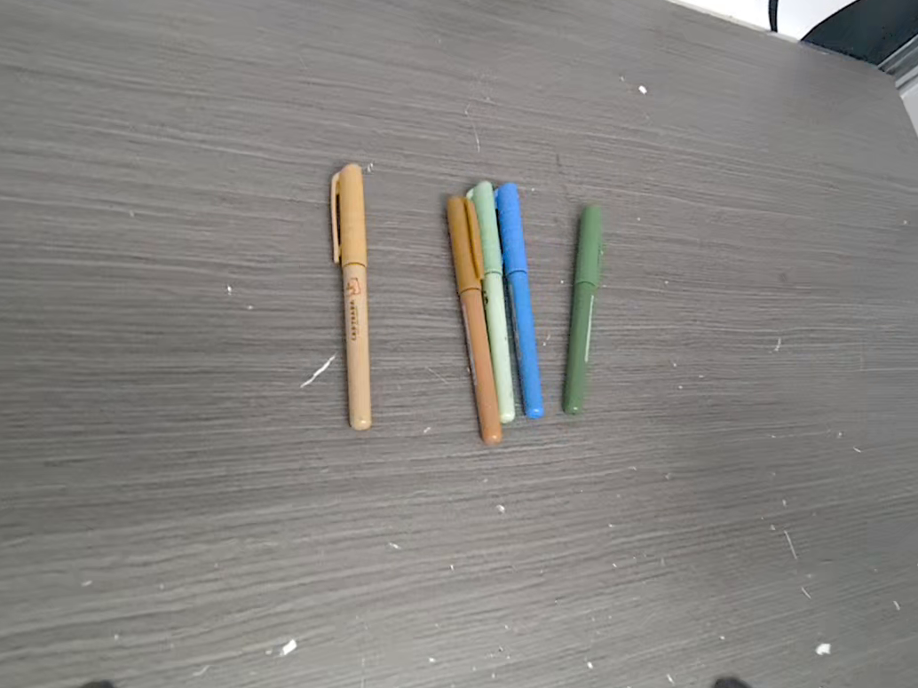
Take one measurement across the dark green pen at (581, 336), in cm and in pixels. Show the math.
Physical size ≈ 13.7 cm
Endpoints: (575, 415), (593, 204)
Size in pixels = √((593 − 575)² + (415 − 204)²) = 212 px
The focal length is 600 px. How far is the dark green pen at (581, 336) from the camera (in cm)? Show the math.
Depth = focal length × physical size / size in pixels = 600 × 13.7 / 212 = 38.8 cm
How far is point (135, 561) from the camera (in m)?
0.238
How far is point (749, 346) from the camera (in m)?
0.421
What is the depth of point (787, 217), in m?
0.495
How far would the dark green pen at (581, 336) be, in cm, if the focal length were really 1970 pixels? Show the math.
Depth = focal length × physical size / size in pixels = 1970 × 13.7 / 212 = 127.3 cm
